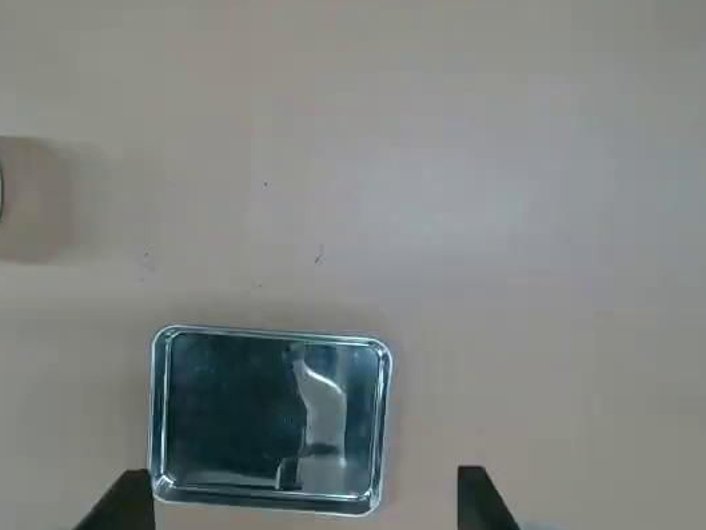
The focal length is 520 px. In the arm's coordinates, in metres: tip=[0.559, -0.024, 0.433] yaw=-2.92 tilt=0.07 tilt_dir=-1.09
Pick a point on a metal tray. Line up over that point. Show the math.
Metal tray: at (270, 417)
Going straight down, the gripper lands at: (338, 319)
Gap right in the picture ≈ -0.078 m
Gap up in the picture ≈ -0.110 m
Picture right, in the arm's axes = (cos(yaw), sin(yaw)) = (cos(-2.92), sin(-2.92)) = (-0.976, -0.220)
Picture up, in the arm's axes = (-sin(yaw), cos(yaw)) = (0.220, -0.976)
Move = gap right * picture right + gap up * picture up = -0.078 * (-0.976, -0.220) + (-0.110) * (0.220, -0.976) = (0.052, 0.125) m
New position = tip + move = (0.559, -0.024) + (0.052, 0.125) = (0.611, 0.101) m
Length of the move = sqrt(0.052^2 + 0.125^2) = 0.135 m
Lined up before moving (within 0.02 m)? 0.135 >= 0.02, so no
